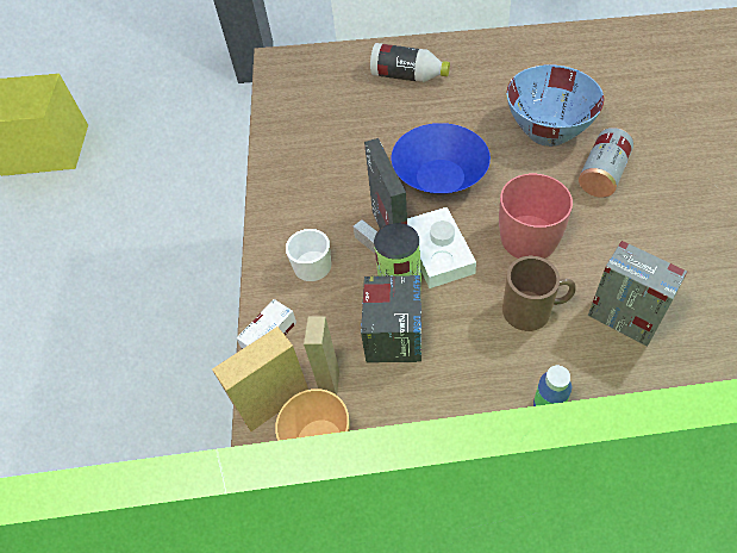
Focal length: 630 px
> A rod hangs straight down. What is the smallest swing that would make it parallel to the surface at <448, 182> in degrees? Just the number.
90
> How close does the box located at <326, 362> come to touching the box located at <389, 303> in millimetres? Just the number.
40
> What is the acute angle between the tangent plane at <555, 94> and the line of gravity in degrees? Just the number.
31
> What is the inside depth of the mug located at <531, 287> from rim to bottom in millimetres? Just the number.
85
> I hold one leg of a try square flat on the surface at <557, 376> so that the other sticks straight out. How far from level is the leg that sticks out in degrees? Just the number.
90
